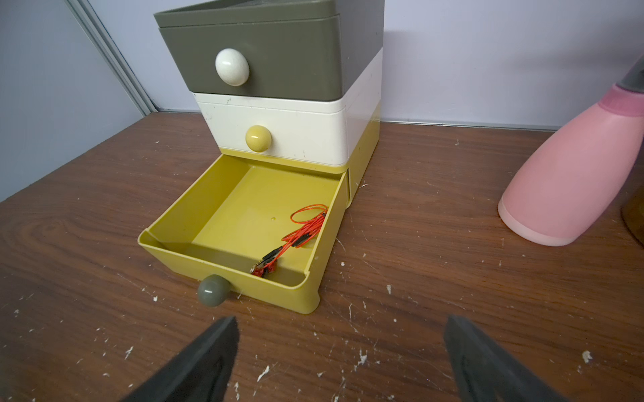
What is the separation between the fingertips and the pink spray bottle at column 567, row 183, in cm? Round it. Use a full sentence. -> Distance from the claw tips to the pink spray bottle at column 567, row 183 is estimated at 26 centimetres.
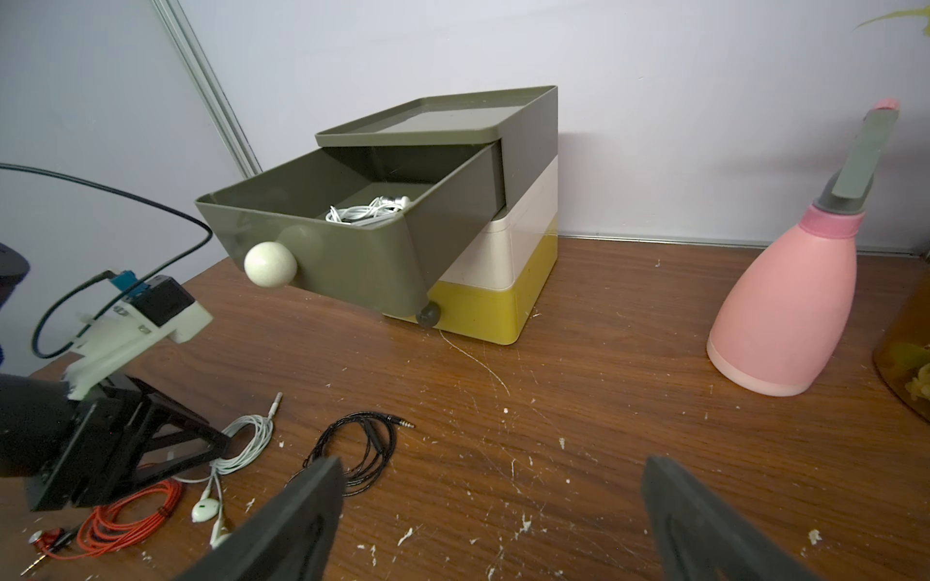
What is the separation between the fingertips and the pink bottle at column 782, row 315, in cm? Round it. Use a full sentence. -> Distance from the claw tips to the pink bottle at column 782, row 315 is estimated at 29 centimetres.
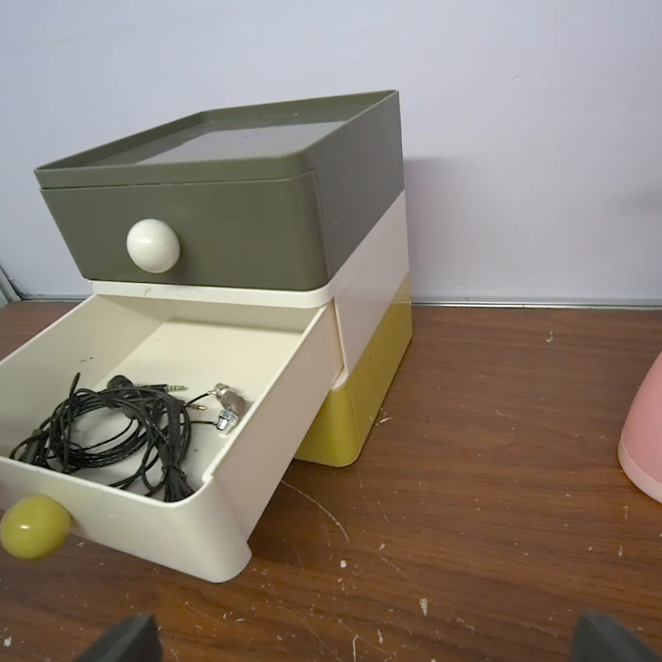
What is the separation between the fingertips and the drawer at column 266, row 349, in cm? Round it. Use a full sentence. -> Distance from the claw tips to the drawer at column 266, row 349 is estimated at 27 centimetres.
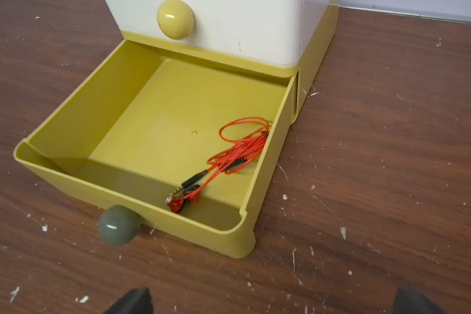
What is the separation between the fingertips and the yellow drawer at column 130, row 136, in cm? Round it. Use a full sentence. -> Distance from the claw tips to the yellow drawer at column 130, row 136 is estimated at 25 centimetres.
